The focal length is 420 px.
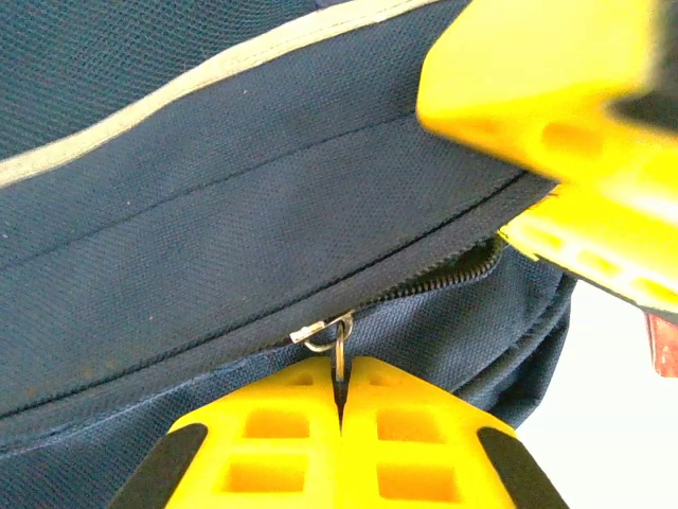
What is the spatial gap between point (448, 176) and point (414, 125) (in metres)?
0.01

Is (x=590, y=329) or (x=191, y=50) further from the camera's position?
(x=590, y=329)

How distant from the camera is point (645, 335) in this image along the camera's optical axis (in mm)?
278

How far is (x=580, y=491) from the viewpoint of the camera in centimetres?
24.4

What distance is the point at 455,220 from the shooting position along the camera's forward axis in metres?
0.07

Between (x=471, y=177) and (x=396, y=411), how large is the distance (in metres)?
0.04

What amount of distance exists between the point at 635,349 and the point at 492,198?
285 mm

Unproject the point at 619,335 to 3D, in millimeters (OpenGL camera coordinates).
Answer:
(188, -55, -274)

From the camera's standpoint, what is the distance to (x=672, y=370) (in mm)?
273

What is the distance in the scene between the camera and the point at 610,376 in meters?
0.27

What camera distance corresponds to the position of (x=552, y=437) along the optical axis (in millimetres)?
248

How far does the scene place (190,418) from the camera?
0.218ft

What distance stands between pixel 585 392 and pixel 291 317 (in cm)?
26.5

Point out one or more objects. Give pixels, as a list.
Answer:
- zipper teeth (444, 279)

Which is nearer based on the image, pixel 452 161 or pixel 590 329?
pixel 452 161

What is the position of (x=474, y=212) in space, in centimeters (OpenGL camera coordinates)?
(2.1, 0.6, -6.4)

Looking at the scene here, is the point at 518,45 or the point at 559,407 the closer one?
the point at 518,45

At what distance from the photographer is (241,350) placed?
6.6cm
